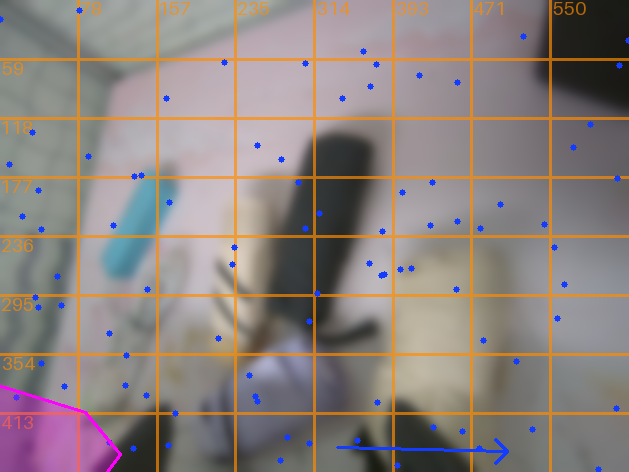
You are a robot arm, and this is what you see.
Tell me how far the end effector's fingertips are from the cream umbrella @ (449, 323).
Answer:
0.123 metres.
